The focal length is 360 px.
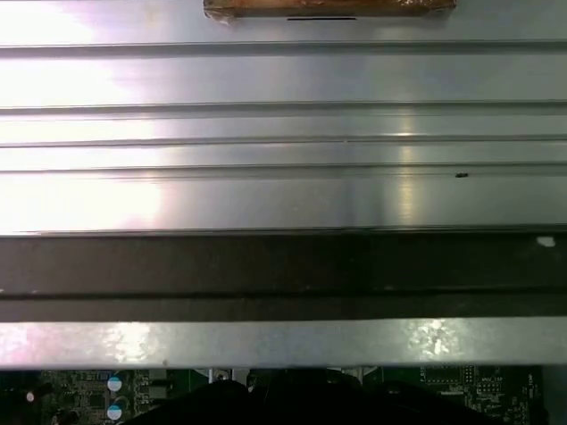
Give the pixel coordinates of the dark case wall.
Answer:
(284, 265)

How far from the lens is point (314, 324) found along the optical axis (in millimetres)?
191

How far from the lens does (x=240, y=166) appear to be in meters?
0.234

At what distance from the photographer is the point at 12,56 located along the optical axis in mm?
227

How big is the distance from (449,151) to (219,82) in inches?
6.18

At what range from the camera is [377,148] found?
0.234 metres

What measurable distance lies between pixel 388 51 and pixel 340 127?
57 mm

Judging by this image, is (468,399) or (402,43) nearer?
(468,399)

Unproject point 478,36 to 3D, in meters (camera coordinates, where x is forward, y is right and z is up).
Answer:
(0.229, 0.126, 0.114)

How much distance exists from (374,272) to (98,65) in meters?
0.219

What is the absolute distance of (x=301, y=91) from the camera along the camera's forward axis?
22.8cm

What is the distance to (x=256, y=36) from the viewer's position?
0.738 ft

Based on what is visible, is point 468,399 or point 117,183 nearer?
point 468,399

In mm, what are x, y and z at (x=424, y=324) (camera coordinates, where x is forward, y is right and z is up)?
(193, 77, -61)

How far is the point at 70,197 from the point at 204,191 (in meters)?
0.089

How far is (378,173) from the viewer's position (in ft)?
0.770

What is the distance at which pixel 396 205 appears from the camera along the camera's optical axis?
234 millimetres
